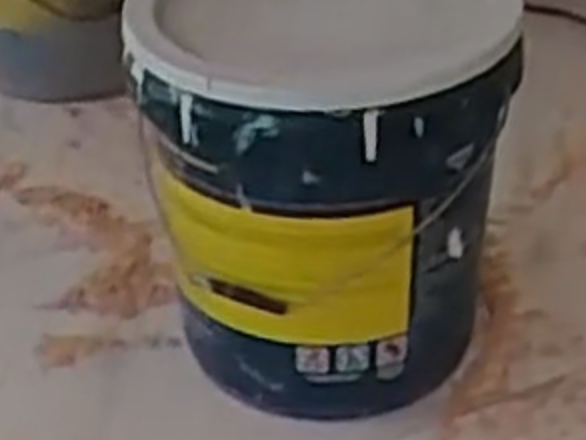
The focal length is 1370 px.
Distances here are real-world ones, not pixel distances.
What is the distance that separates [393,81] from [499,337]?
33.7cm

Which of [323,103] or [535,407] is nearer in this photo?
[323,103]

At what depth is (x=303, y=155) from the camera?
0.97 m

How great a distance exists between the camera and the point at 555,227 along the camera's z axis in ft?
4.37

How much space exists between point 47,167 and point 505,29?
0.61 metres

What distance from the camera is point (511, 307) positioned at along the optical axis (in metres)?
1.23

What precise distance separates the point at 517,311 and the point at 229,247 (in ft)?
1.04

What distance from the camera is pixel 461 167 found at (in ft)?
3.32

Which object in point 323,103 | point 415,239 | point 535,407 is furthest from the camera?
point 535,407

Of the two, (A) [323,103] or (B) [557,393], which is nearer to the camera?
(A) [323,103]

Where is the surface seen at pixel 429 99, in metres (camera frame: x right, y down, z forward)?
(0.093, -0.083, 0.958)

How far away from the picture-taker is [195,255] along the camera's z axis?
3.482 feet

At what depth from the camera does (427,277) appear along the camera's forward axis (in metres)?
1.06

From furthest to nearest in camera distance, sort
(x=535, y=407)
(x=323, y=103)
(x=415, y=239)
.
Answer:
(x=535, y=407), (x=415, y=239), (x=323, y=103)

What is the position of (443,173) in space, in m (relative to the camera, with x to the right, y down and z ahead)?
(0.108, -0.033, 1.001)

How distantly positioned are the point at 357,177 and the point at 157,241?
1.219 ft

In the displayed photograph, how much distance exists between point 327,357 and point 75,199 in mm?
422

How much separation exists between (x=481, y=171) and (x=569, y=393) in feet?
0.76

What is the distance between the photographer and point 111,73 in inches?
60.44

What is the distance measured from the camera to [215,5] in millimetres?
1069

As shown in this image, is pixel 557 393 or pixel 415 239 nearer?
pixel 415 239

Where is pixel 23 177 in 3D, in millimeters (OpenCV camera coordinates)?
(-285, -45, 1447)

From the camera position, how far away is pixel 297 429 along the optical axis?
3.664ft
